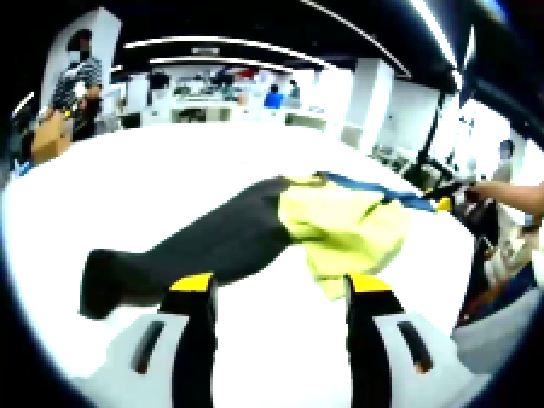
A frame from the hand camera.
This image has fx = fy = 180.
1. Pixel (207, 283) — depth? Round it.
approx. 0.1 m
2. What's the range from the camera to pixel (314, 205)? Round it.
approx. 0.3 m
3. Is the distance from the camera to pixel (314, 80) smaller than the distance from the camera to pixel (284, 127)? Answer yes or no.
no
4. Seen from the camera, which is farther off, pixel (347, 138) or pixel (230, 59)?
pixel (230, 59)
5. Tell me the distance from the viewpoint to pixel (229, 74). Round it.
approx. 5.0 m
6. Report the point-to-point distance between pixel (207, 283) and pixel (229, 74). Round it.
approx. 6.8 m
